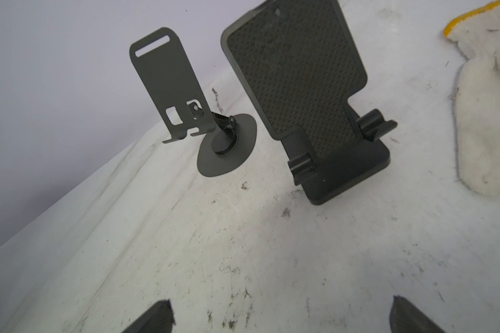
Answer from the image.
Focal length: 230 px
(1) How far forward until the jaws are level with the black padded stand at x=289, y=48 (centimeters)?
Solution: roughly 9.0 centimeters
